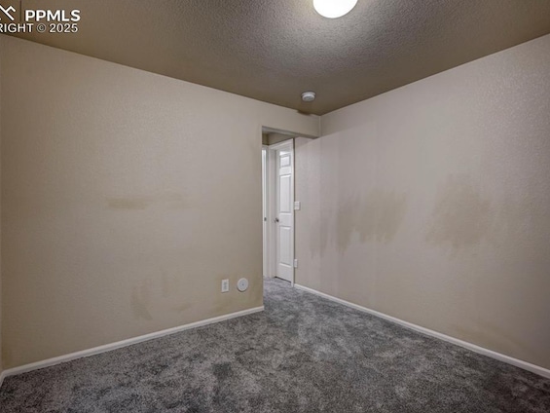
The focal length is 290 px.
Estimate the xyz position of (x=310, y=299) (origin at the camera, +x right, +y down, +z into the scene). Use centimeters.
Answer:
(43, 115, 356)

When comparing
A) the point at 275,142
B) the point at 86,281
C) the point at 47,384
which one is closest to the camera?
the point at 47,384

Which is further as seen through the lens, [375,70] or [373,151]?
[373,151]

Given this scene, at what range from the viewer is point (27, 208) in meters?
2.00

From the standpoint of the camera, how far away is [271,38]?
79.5 inches

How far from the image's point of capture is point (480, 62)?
7.56 ft

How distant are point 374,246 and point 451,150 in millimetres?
1182

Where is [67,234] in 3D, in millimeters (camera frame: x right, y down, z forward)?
(-1570, 209, 2134)

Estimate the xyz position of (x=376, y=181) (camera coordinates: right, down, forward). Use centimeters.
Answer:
(108, -27, 307)

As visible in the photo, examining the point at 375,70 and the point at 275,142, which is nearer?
the point at 375,70

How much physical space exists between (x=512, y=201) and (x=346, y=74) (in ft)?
5.42

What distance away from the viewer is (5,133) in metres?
1.93

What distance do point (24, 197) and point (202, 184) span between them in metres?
1.34

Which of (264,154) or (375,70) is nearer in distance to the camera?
(375,70)

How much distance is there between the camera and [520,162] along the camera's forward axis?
2115 millimetres

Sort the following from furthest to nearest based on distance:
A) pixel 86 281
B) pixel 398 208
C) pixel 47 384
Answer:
pixel 398 208
pixel 86 281
pixel 47 384

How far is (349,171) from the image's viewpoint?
132 inches

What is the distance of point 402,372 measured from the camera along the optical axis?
6.61ft

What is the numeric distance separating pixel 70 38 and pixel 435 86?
2.93 metres

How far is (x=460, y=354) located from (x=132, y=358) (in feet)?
8.36

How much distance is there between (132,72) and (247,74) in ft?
3.22

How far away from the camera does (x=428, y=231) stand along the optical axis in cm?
264

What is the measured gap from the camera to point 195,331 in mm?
2629
